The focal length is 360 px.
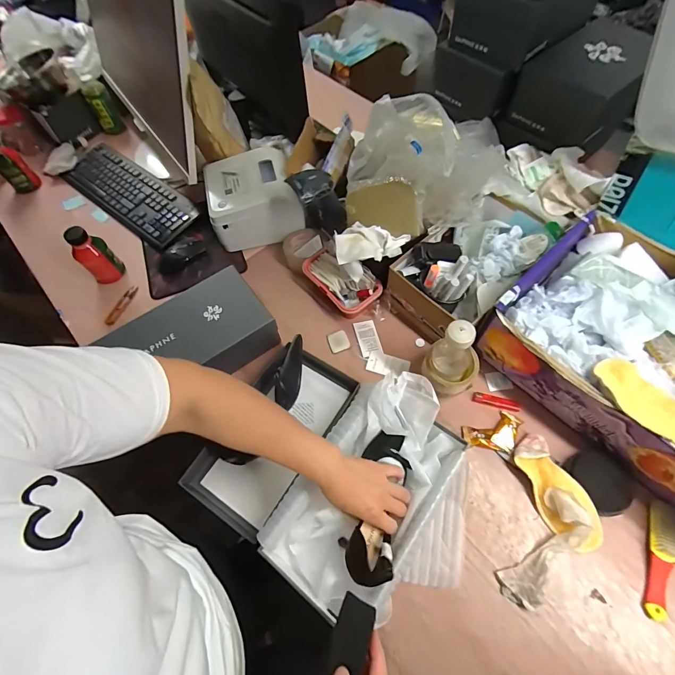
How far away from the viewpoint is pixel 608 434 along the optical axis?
0.55 metres

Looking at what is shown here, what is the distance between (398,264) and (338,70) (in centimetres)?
137.7

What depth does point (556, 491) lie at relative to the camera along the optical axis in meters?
0.54

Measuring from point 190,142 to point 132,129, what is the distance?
0.41 meters

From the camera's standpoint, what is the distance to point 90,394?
10.59 inches

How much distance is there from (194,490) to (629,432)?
2.175ft

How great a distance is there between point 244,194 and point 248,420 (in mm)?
515

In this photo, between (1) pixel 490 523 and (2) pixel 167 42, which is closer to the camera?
(1) pixel 490 523

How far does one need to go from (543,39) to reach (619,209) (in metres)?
0.39

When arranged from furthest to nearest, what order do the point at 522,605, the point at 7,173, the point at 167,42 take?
the point at 7,173 > the point at 167,42 > the point at 522,605

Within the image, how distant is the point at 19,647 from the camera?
186mm

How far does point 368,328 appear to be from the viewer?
0.73 meters

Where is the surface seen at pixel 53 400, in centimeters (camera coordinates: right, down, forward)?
(-19.1, 4.2, 24.2)

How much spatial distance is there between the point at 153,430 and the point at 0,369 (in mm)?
124

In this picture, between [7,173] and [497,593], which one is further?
[7,173]

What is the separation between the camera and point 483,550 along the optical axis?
0.54 metres

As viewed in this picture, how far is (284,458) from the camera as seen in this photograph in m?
0.43

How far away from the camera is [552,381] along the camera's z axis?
22.31 inches

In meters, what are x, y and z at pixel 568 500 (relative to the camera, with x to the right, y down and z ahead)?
(0.339, 0.240, 0.526)

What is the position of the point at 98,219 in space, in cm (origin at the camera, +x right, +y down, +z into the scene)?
(-57.9, -28.5, 87.0)

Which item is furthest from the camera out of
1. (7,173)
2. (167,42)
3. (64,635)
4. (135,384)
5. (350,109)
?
(350,109)

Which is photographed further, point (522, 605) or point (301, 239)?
point (301, 239)

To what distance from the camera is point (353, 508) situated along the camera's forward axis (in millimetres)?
466
